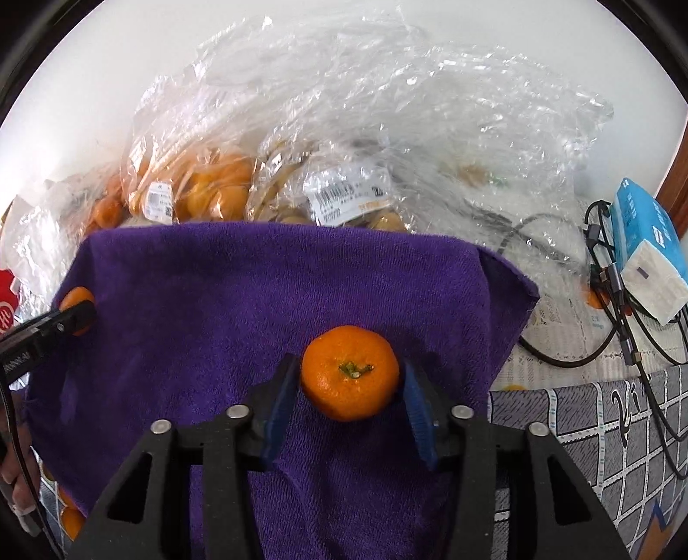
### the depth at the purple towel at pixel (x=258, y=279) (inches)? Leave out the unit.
6.1

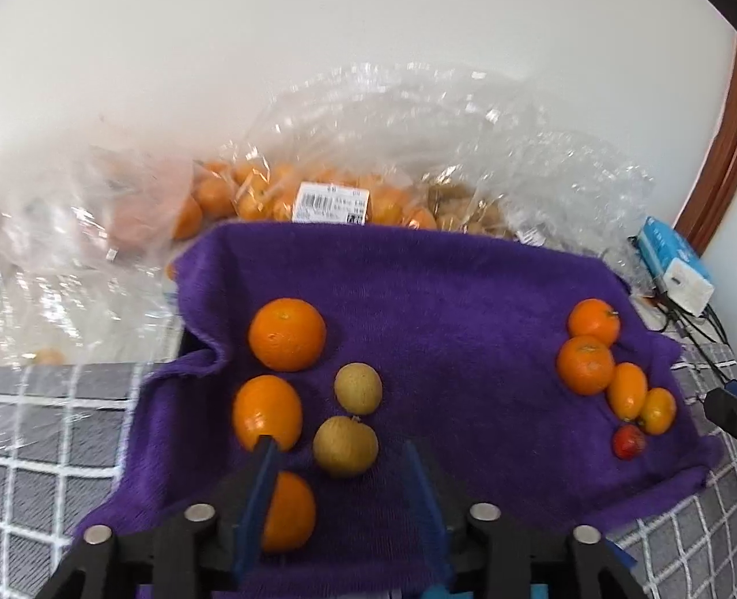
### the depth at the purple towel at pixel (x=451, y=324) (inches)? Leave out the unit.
9.1

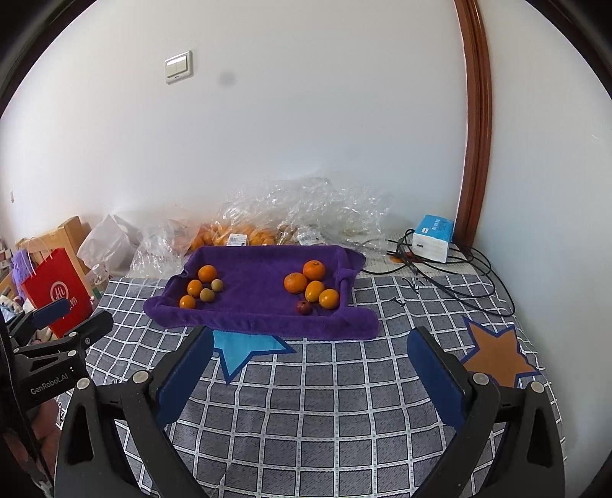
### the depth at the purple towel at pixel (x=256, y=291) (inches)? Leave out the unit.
17.2

